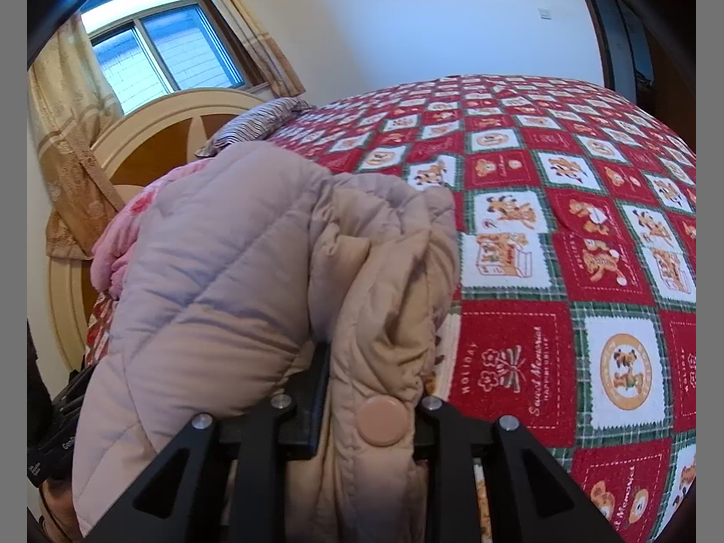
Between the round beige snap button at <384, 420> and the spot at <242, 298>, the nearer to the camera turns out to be the round beige snap button at <384, 420>.
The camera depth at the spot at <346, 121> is 70.0cm.
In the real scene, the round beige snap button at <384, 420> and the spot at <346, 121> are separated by 80.8cm, point to point.
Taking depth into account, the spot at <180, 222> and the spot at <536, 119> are 55.5cm apart.
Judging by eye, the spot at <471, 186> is 27.3cm from the camera.
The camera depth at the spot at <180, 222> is 9.6cm.
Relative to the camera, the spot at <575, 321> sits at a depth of 13.2cm.
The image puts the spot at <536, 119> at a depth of 35.2cm.
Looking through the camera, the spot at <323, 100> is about 176.5cm away.
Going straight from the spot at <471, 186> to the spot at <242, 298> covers 27.3cm.
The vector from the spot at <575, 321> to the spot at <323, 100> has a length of 220.0cm.
